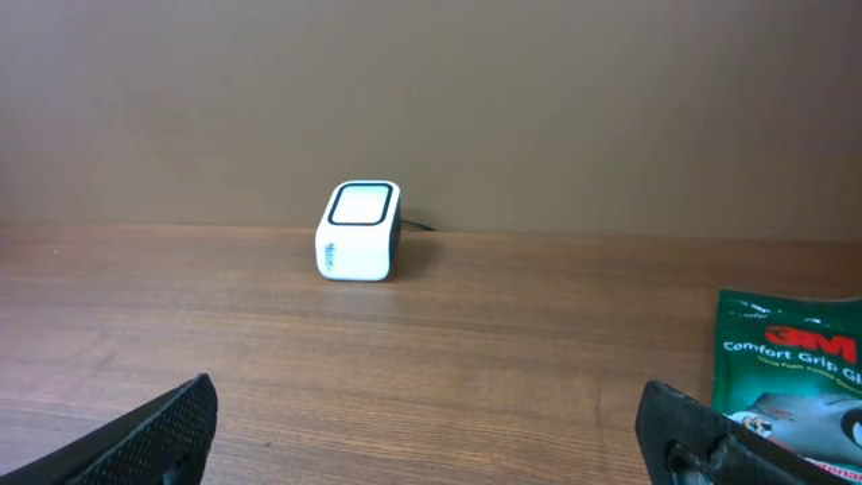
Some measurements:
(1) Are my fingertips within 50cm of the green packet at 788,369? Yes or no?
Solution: yes
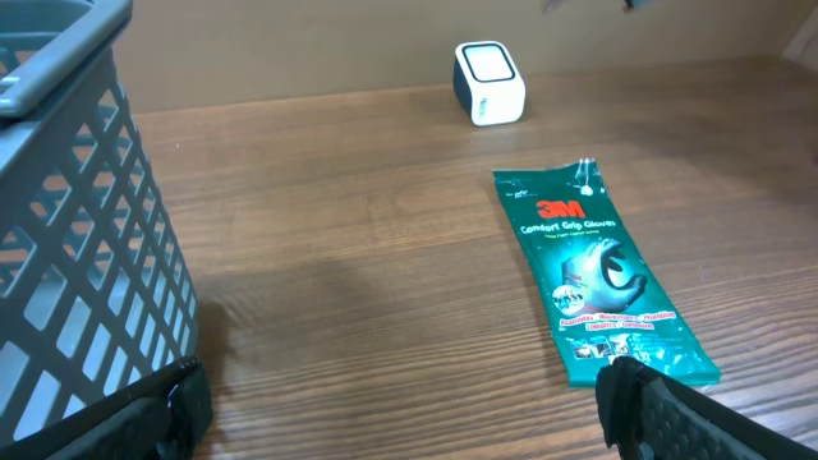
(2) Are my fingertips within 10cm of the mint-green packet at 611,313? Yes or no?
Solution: no
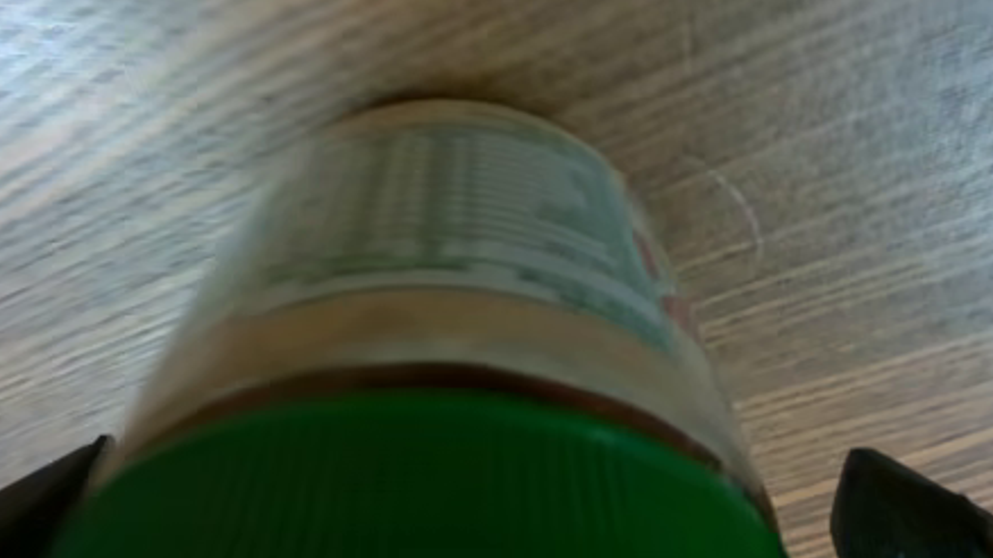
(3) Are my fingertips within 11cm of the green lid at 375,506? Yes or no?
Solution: yes
